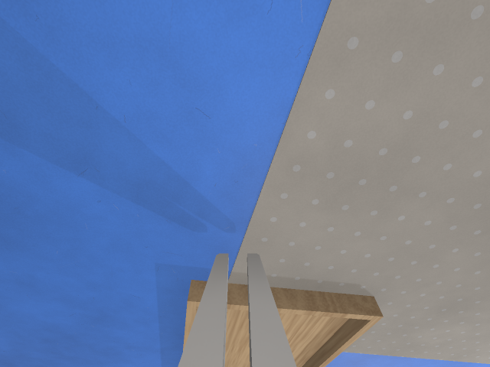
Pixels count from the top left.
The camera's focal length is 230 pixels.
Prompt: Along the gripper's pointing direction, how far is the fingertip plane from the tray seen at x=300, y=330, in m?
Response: 0.008 meters

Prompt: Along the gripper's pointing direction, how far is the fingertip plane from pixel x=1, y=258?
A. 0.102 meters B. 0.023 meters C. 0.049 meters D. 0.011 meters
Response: D.

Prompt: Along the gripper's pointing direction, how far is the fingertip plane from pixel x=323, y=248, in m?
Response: 0.009 meters

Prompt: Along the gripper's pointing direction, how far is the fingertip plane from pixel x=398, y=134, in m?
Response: 0.007 meters

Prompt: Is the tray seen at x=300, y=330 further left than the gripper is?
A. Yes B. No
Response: B.

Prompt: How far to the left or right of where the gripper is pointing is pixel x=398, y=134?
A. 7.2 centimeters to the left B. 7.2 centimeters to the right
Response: B.

